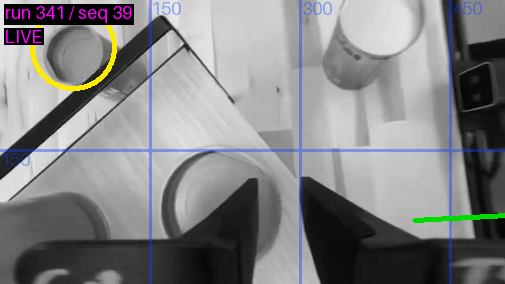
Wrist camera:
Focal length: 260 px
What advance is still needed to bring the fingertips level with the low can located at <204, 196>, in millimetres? about 21 mm
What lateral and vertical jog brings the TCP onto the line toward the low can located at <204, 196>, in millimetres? 37 mm left, 17 mm down
